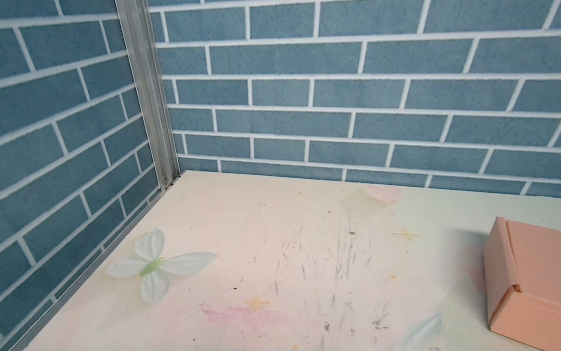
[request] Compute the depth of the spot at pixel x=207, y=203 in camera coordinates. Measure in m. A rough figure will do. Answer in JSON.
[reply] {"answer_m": 0.41}
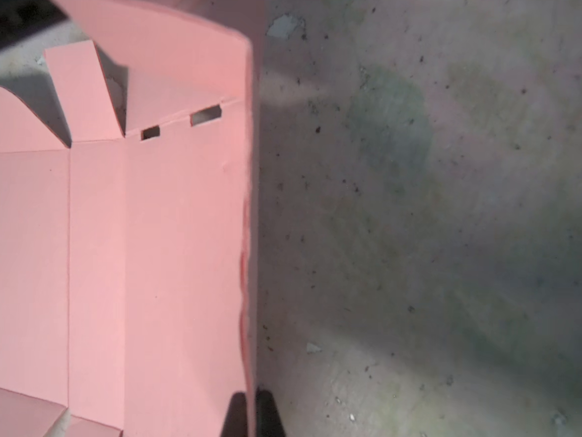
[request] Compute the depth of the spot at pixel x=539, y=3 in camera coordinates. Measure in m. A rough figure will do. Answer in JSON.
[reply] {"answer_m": 0.14}
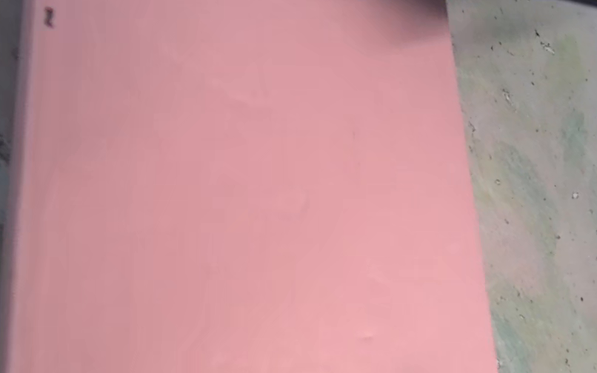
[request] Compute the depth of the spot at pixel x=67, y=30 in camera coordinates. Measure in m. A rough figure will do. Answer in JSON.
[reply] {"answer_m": 0.10}
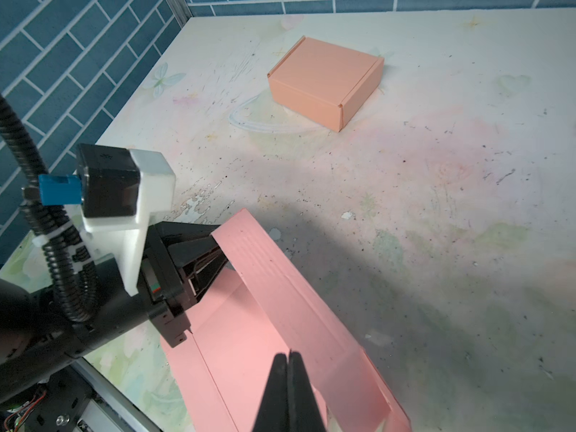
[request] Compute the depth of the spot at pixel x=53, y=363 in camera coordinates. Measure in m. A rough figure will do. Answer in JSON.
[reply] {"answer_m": 0.16}
